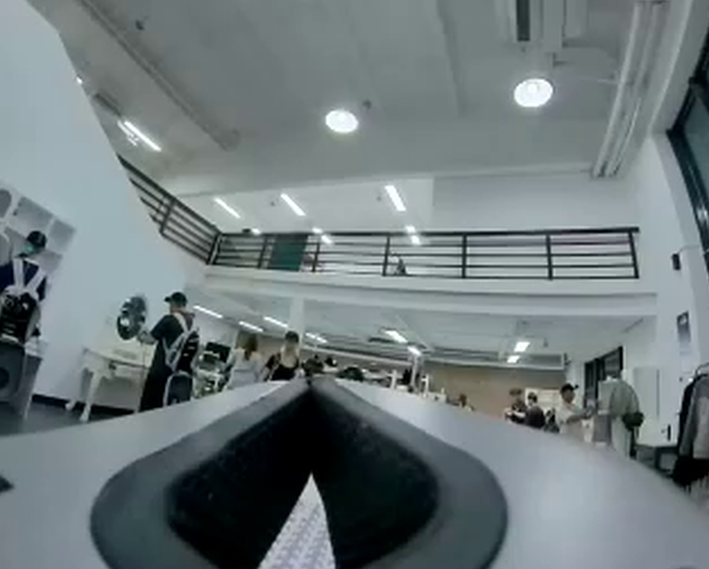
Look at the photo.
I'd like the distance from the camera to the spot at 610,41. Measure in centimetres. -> Roughly 350.8 cm.
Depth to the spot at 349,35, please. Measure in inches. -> About 165.8 in from the camera.
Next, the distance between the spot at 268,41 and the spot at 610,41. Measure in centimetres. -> About 515.6 cm apart.
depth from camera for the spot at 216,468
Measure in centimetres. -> 7.5 cm, roughly.
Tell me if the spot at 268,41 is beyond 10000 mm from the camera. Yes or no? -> no
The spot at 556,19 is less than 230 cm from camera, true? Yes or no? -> no
